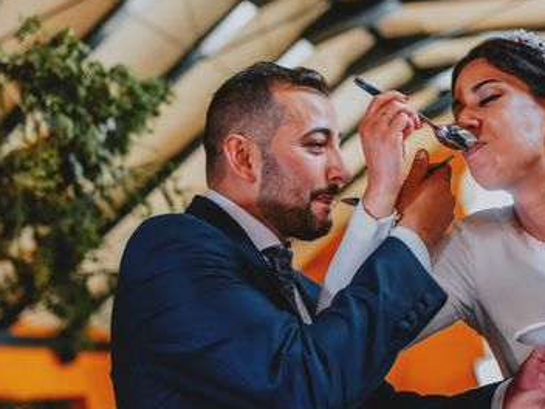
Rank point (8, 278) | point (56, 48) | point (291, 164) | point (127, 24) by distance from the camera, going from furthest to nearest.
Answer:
1. point (127, 24)
2. point (8, 278)
3. point (56, 48)
4. point (291, 164)

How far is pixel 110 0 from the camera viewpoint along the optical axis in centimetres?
765

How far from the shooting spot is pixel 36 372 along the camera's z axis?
35.3ft

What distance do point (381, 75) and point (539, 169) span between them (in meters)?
10.8

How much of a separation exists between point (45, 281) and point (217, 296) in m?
2.14

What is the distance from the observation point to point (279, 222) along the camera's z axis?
1615 mm

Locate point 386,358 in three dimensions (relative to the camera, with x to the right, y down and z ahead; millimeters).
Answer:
(149, 202, 1298)

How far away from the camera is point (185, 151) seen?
994cm

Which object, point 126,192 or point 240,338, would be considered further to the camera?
point 126,192

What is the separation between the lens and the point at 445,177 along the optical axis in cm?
149

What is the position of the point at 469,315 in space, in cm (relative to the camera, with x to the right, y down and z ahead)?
(37, 21, 184)

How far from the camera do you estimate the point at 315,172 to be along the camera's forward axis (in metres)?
1.61

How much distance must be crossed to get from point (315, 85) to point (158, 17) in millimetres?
6890

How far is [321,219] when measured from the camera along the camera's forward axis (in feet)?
5.27

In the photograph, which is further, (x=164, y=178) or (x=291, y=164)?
(x=164, y=178)

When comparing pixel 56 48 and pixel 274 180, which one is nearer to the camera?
pixel 274 180

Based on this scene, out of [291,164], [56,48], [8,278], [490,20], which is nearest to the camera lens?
[291,164]

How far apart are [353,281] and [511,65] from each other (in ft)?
2.20

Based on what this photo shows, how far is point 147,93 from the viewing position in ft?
9.85

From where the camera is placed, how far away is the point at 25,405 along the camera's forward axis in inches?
413

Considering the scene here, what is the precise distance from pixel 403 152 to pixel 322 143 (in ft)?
0.77

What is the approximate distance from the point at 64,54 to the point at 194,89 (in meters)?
6.99

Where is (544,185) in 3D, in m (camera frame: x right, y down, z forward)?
(0.49, -0.03, 1.76)
